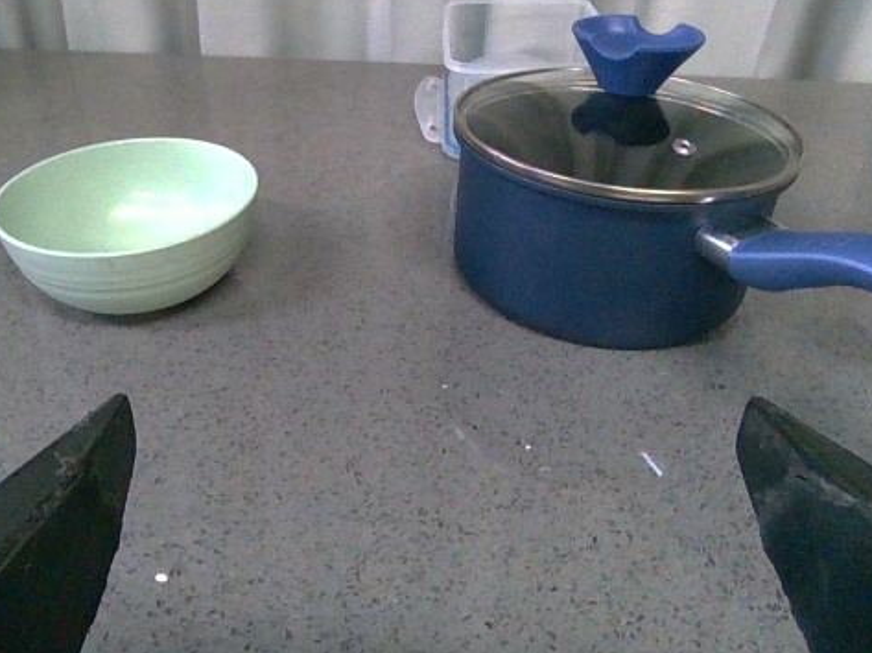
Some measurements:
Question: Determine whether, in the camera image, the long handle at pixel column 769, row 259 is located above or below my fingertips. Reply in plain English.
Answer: The long handle at pixel column 769, row 259 appears above the fingertips in the camera image.

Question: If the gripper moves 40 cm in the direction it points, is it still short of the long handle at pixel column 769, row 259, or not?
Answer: no

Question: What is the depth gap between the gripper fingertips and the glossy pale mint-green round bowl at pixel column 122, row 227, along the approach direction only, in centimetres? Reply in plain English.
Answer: 30.7 cm in the pointing direction.

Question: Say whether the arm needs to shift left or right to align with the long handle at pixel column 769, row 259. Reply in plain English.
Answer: Right, judging by the image.

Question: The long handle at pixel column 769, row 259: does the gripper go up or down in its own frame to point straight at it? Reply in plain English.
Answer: To aim directly at the long handle at pixel column 769, row 259, the end effector must shift, in its own frame, down.

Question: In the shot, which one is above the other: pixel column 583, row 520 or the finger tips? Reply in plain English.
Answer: In the shot, the finger tips are above pixel column 583, row 520.

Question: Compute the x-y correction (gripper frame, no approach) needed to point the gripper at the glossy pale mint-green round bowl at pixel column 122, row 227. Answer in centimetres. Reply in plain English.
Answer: Move the gripper 15.1 cm to the left and 13.7 cm down.

